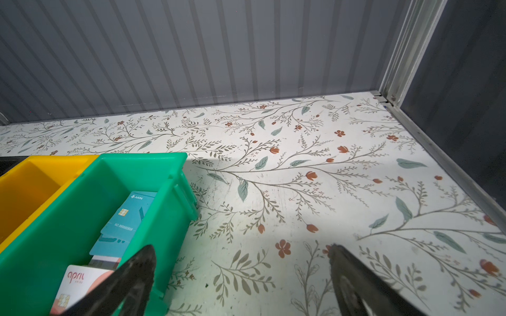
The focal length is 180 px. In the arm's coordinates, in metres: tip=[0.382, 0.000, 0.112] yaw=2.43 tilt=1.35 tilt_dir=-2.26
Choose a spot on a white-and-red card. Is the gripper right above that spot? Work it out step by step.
White-and-red card: pixel (79, 282)
Spot straight below the gripper: (255, 306)
Error right in the picture ≈ -0.163 m
Error up in the picture ≈ 0.018 m
Picture right, in the arm's axes = (cos(yaw), sin(yaw)) = (cos(2.43), sin(2.43)) = (-0.757, 0.653)
Picture up, in the arm's axes = (-sin(yaw), cos(yaw)) = (-0.653, -0.757)
Move = error right · picture right + error up · picture up = -0.163 · (-0.757, 0.653) + 0.018 · (-0.653, -0.757) = (0.112, -0.120) m
Goal = tip + move = (0.382, 0.000) + (0.112, -0.120) = (0.494, -0.120) m
Length of the move = √(0.112² + (-0.120)²) = 0.164 m
Lined up (within 0.02 m)? 0.164 ≥ 0.02, so no
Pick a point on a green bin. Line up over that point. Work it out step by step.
Green bin: pixel (153, 175)
Spot straight below the gripper: (255, 306)
Error right in the picture ≈ -0.116 m
Error up in the picture ≈ 0.115 m
Picture right, in the arm's axes = (cos(yaw), sin(yaw)) = (cos(2.43), sin(2.43)) = (-0.757, 0.653)
Picture up, in the arm's axes = (-sin(yaw), cos(yaw)) = (-0.653, -0.757)
Move = error right · picture right + error up · picture up = -0.116 · (-0.757, 0.653) + 0.115 · (-0.653, -0.757) = (0.013, -0.163) m
Goal = tip + move = (0.382, 0.000) + (0.013, -0.163) = (0.395, -0.163) m
Length of the move = √(0.013² + (-0.163)²) = 0.164 m
Already lined up (within 0.02 m)? 0.164 ≥ 0.02, so no
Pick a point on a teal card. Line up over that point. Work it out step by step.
Teal card: pixel (128, 216)
Spot straight below the gripper: (255, 306)
Error right in the picture ≈ -0.148 m
Error up in the picture ≈ 0.081 m
Picture right, in the arm's axes = (cos(yaw), sin(yaw)) = (cos(2.43), sin(2.43)) = (-0.757, 0.653)
Picture up, in the arm's axes = (-sin(yaw), cos(yaw)) = (-0.653, -0.757)
Move = error right · picture right + error up · picture up = -0.148 · (-0.757, 0.653) + 0.081 · (-0.653, -0.757) = (0.059, -0.158) m
Goal = tip + move = (0.382, 0.000) + (0.059, -0.158) = (0.441, -0.158) m
Length of the move = √(0.059² + (-0.158)²) = 0.169 m
Already lined up (within 0.02 m)? 0.169 ≥ 0.02, so no
